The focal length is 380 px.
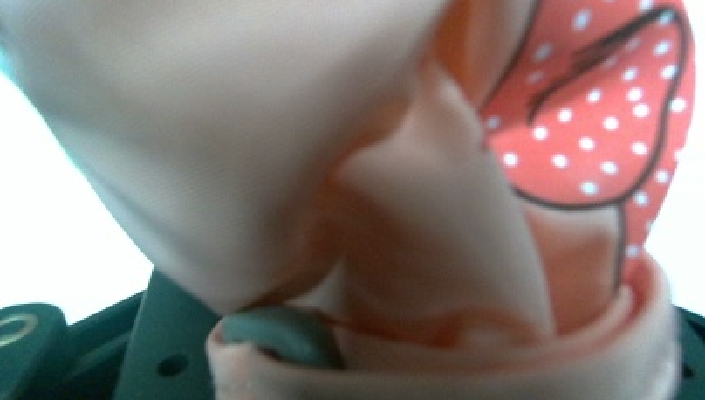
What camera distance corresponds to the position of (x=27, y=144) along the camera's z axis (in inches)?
12.14

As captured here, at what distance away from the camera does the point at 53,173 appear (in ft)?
0.99

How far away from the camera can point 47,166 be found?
0.30 m

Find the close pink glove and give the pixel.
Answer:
[239, 119]

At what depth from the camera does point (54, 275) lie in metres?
0.28
